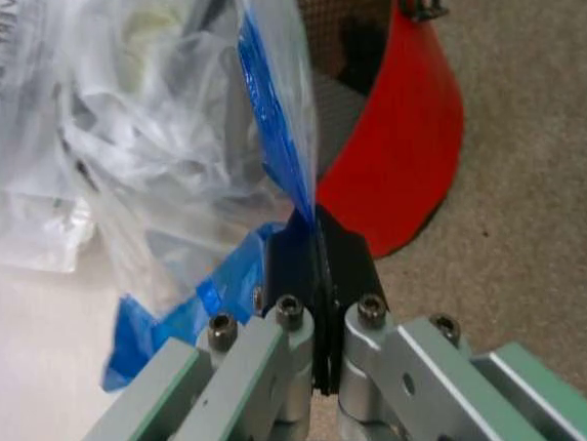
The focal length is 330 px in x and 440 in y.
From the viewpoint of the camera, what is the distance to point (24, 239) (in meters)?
0.300

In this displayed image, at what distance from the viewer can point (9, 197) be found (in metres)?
0.298

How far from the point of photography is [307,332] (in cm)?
8.5

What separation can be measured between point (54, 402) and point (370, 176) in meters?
0.382

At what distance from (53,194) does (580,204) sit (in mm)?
445

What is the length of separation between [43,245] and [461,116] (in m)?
0.397

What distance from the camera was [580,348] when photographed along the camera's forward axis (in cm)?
22.9

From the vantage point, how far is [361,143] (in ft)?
0.679

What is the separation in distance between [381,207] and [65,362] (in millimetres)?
368

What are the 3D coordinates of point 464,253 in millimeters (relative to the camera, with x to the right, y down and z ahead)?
(146, 21, 290)

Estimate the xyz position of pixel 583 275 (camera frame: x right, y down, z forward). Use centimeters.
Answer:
(19.7, 2.8, 23.4)

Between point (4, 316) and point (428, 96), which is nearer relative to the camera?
point (428, 96)

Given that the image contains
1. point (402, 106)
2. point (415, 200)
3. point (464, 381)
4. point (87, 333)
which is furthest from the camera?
point (87, 333)

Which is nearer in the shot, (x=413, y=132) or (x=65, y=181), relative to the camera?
(x=413, y=132)

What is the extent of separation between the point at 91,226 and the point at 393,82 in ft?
1.014

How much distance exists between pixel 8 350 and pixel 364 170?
38.2 centimetres

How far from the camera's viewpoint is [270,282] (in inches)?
3.83

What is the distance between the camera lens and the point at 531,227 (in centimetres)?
26.0

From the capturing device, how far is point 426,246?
313 millimetres

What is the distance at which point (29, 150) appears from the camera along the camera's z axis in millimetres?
314

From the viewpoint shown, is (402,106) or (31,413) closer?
(402,106)

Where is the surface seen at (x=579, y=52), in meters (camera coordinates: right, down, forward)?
(0.216, -0.095, 0.262)

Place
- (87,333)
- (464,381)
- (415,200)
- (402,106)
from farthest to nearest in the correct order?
1. (87,333)
2. (415,200)
3. (402,106)
4. (464,381)
